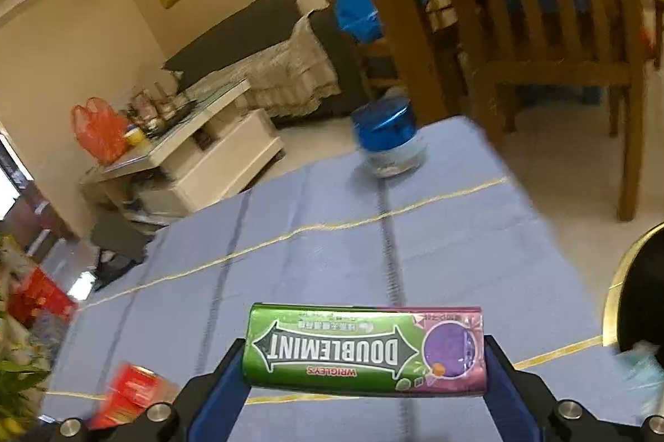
A gripper closing on the blue lid needs an opening of about 0.056m.
